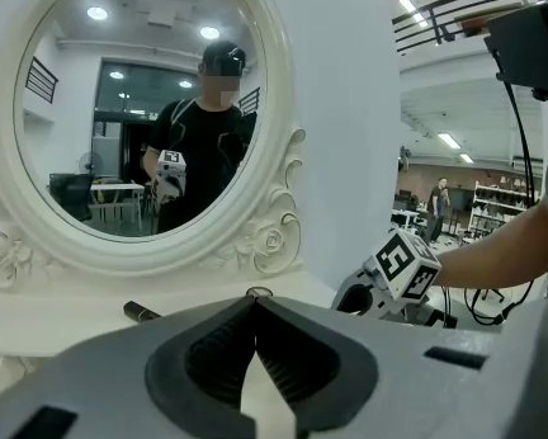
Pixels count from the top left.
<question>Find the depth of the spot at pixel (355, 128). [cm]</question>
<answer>48.9</answer>
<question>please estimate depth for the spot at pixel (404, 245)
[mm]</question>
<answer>249</answer>
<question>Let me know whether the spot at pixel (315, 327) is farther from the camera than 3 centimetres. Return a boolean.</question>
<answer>true</answer>
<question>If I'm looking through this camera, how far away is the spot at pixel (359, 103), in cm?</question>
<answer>47.7</answer>
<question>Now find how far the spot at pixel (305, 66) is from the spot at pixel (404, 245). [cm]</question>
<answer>40.0</answer>
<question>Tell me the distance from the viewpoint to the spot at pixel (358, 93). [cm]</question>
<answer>46.7</answer>
